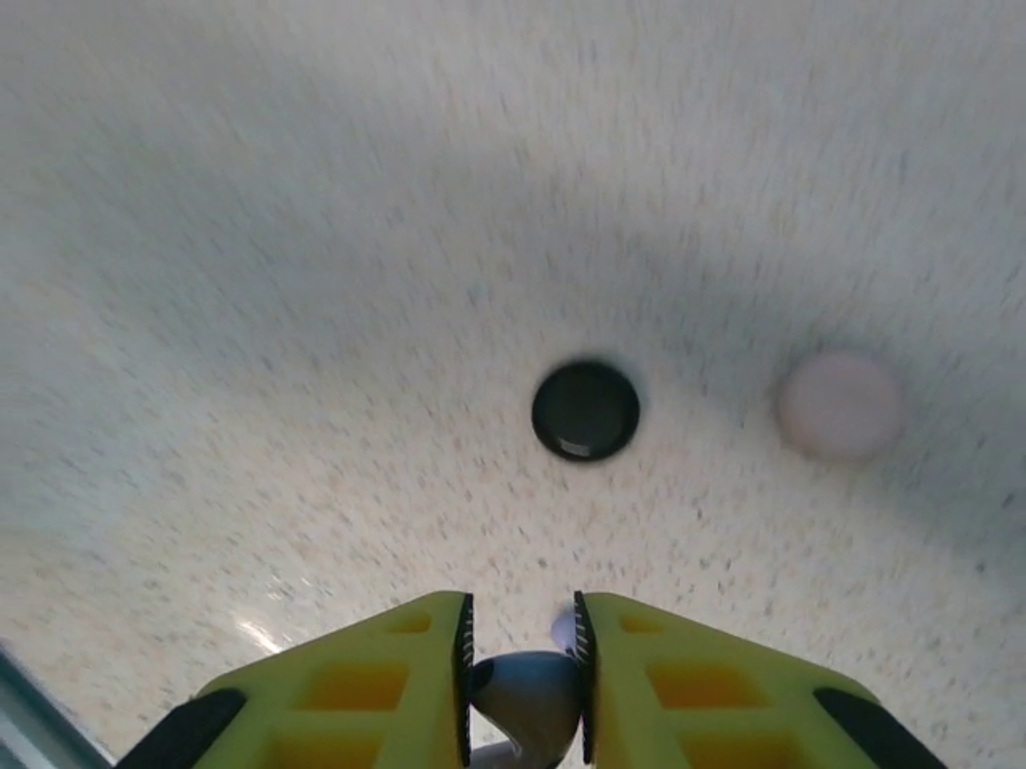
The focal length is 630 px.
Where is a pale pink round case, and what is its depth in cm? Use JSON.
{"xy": [837, 406], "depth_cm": 26.2}
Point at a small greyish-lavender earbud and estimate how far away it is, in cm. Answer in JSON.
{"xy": [529, 702], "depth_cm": 8.8}
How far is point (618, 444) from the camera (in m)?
0.275
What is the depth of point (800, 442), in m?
0.268
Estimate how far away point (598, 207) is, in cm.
32.3
